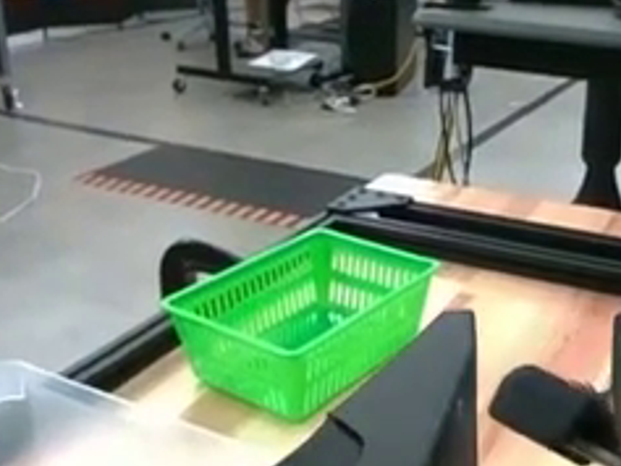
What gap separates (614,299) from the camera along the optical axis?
24.84 inches

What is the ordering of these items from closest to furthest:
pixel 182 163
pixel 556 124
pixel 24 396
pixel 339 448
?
pixel 339 448 → pixel 24 396 → pixel 182 163 → pixel 556 124

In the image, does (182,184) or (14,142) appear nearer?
(182,184)

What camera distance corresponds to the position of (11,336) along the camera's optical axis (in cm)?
238.8

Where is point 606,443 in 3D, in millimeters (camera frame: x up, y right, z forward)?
(-84, 117, 325)

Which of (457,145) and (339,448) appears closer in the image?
(339,448)

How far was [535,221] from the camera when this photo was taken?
2.514ft

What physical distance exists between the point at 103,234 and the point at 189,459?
104.33 inches

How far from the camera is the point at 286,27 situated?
15.912ft

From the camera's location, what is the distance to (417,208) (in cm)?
77.5

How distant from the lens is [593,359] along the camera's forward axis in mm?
556

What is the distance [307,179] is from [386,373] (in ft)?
10.824

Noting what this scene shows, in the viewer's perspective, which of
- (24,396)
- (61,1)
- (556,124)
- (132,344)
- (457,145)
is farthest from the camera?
(61,1)

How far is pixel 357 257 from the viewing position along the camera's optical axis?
625 millimetres

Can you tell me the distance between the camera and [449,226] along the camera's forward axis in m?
0.755

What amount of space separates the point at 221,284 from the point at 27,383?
5.72 inches

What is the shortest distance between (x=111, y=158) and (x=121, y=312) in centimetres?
140.2

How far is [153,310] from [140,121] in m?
1.931

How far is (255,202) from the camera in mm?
3167

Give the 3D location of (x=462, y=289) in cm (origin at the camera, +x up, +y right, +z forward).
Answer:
(-4.5, 12.2, 66.6)

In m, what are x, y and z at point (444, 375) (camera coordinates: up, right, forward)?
(-0.014, 0.013, 0.084)

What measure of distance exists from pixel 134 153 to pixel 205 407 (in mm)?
3304
